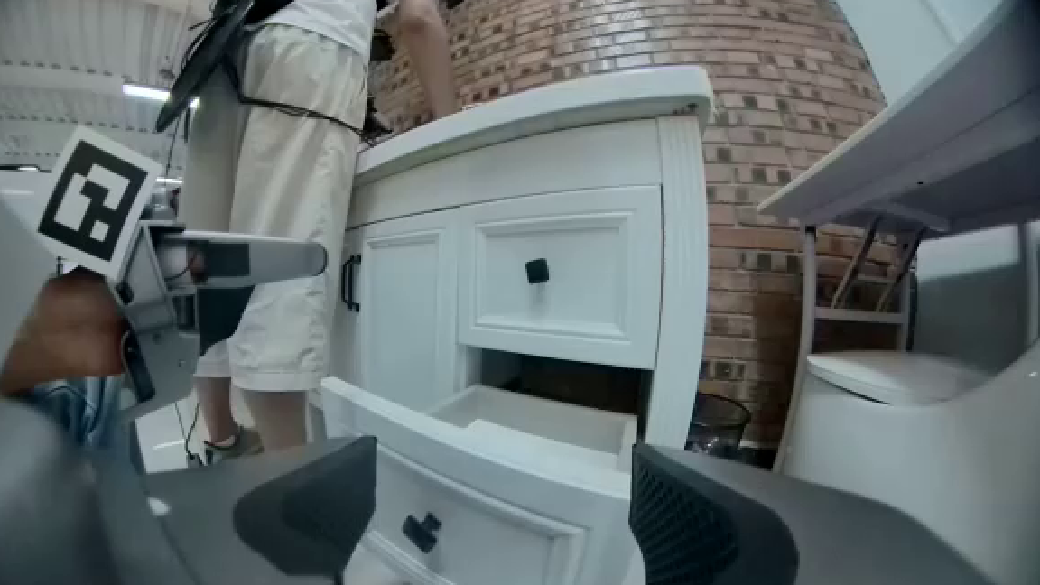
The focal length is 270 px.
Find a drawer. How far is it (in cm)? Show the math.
Pixel: (558, 273)
Opposite edges: (560, 194), (560, 356)
Size in the image = 356 − 194 = 162 px
Real size ≈ 21.5 cm
Distance from the camera = focal length × real size ÷ size in the image = 270 × 21.5 ÷ 162 = 35.8 cm
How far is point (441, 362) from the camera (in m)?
0.450
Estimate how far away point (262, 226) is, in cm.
35.2
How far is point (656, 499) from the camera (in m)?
0.065
